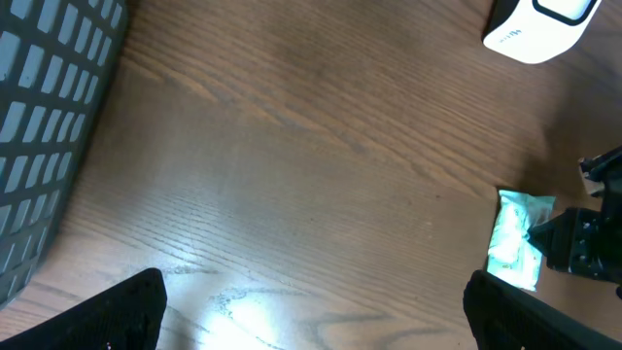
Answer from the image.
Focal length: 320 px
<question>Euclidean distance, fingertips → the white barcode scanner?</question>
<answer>16.2 inches</answer>
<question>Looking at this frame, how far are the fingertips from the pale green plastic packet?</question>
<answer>17.6 inches</answer>
